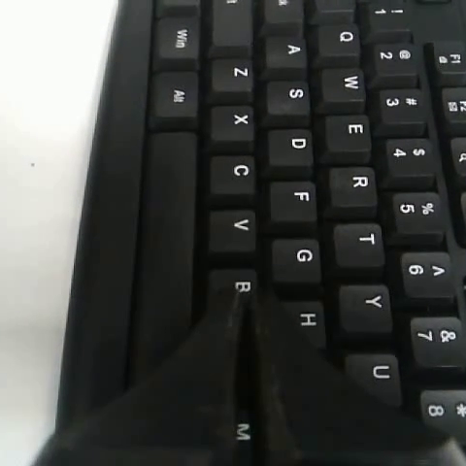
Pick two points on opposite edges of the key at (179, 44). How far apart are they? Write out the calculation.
Actual size ≈ 1.5 cm
Endpoints: (155, 44), (198, 44)
Size in pixels = 198 − 155 = 43 px
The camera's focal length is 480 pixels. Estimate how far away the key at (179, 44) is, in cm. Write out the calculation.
Distance = focal length × actual size ÷ size in pixels = 480 × 1.5 ÷ 43 = 16.7 cm
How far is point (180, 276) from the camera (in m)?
0.142
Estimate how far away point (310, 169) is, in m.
0.154
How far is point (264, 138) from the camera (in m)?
0.159
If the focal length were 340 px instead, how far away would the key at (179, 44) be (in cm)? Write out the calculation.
Distance = focal length × actual size ÷ size in pixels = 340 × 1.5 ÷ 43 = 11.9 cm
